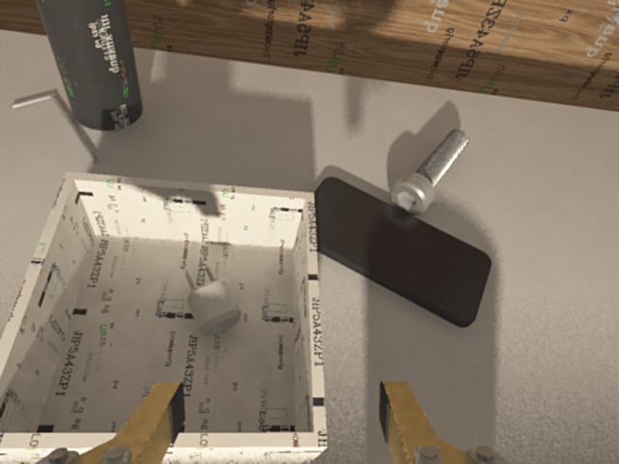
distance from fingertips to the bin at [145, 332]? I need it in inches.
5.2 inches
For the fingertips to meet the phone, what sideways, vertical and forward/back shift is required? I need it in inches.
Right by 3.0 inches, then up by 0.7 inches, then forward by 6.5 inches
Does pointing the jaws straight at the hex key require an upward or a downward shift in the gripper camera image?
Up
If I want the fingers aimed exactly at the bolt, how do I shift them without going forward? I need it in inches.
Right by 3.8 inches, then up by 2.6 inches
